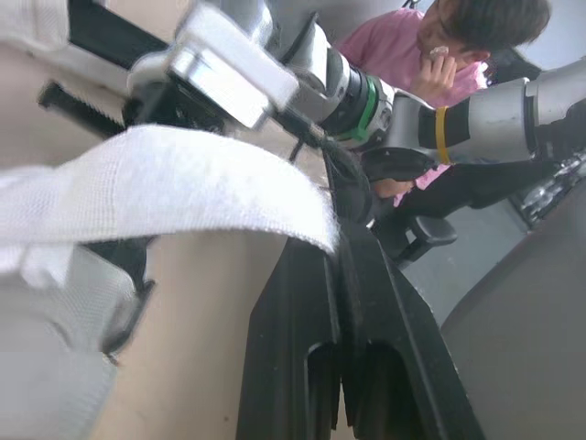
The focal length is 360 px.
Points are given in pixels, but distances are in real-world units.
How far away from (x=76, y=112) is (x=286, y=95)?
104 mm

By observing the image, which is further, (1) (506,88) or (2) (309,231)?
(1) (506,88)

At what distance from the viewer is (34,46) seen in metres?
0.27

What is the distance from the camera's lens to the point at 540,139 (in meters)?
0.29

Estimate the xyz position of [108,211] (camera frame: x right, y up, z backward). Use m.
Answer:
(-0.039, 0.002, -0.075)

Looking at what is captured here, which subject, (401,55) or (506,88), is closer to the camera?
(506,88)

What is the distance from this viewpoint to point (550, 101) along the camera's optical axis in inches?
10.94

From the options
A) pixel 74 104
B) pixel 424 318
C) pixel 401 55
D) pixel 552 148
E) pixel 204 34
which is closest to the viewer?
pixel 424 318

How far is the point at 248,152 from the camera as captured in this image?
0.07m

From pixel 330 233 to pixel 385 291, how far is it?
0.057ft

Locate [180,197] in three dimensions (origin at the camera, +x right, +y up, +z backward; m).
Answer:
(-0.022, 0.004, -0.068)

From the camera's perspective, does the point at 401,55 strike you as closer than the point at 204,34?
No

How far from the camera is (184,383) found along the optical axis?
0.20 meters

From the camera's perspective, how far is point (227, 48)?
0.437ft

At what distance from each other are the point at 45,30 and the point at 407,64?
86.2 cm

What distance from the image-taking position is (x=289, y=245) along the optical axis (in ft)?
0.23

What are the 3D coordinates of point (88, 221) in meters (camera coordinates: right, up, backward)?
(-0.046, -0.001, -0.078)

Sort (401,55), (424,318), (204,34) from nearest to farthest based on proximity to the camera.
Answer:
(424,318) < (204,34) < (401,55)

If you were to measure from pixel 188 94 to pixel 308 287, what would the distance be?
128 mm

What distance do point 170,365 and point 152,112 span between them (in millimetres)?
135

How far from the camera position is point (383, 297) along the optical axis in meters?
0.06

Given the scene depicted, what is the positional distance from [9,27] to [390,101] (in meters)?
0.30

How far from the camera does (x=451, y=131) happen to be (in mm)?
314
